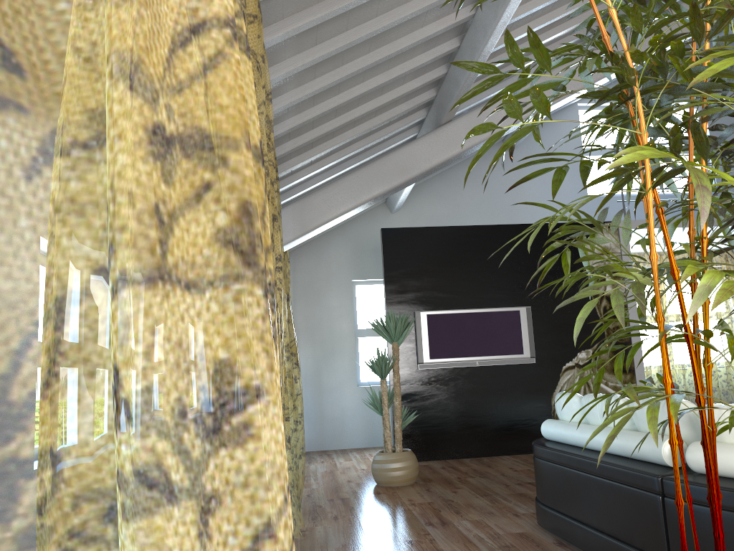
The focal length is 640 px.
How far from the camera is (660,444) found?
8.82ft

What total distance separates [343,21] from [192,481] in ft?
31.3

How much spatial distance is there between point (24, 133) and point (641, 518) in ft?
20.4

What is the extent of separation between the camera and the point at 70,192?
1222 cm

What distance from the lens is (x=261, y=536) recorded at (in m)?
11.2

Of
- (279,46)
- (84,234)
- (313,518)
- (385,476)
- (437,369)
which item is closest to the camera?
(279,46)

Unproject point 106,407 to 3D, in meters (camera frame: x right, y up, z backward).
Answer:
(-4.91, -2.49, -11.97)

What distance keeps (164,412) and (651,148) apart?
39.0 feet

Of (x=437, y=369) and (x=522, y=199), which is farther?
(x=522, y=199)

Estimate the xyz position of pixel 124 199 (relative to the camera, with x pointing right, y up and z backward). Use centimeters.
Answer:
(-438, 137, -1148)

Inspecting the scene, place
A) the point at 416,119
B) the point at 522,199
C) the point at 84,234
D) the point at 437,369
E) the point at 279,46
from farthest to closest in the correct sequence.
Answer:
the point at 84,234 → the point at 522,199 → the point at 437,369 → the point at 416,119 → the point at 279,46

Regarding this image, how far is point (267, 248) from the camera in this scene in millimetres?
10055

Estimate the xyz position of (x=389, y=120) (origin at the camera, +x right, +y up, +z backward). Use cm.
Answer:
(20, 136, -559)

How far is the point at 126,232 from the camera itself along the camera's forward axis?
11.0 meters

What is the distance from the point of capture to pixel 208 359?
13.3m

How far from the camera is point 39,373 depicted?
6.15 meters

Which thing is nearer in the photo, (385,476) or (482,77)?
(385,476)

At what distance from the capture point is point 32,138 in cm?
629

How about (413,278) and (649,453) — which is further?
(413,278)

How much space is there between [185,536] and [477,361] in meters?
6.85

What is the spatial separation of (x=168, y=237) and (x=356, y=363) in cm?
438

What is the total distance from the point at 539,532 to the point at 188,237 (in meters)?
10.4

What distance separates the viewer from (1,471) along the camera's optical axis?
19.5ft
